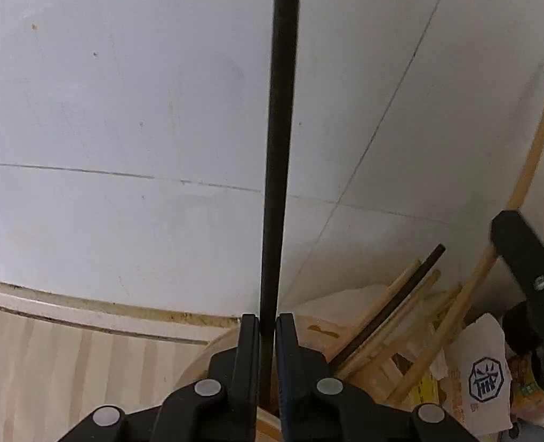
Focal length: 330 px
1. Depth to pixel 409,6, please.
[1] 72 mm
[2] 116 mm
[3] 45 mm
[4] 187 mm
2
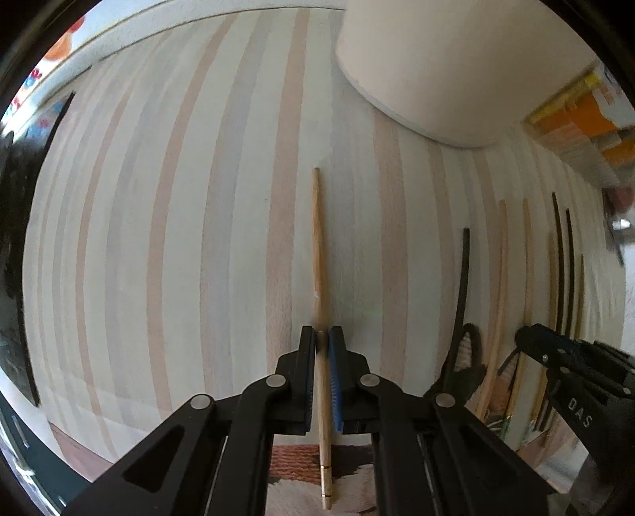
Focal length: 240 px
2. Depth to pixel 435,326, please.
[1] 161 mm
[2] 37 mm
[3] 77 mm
1
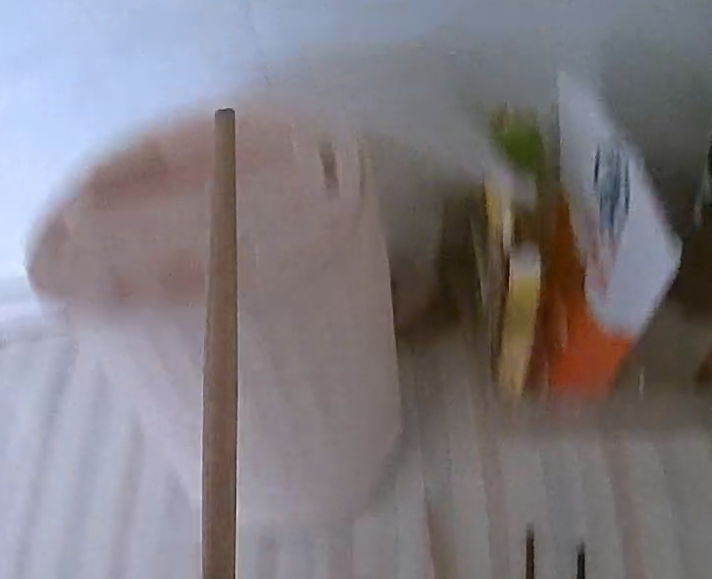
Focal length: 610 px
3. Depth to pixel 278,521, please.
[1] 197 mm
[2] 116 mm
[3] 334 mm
3
